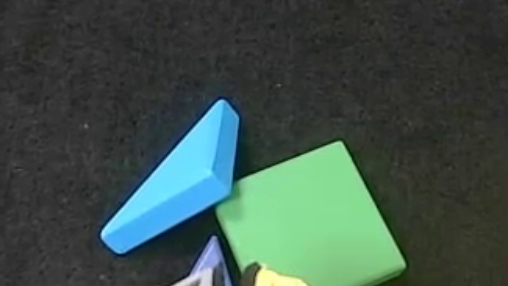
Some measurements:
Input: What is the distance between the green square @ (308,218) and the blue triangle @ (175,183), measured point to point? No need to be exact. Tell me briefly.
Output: About 0.03 m apart.
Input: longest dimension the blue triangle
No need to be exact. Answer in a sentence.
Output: I make the blue triangle about 0.04 m.
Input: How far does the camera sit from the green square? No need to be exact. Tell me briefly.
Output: Estimated at 0.17 m.
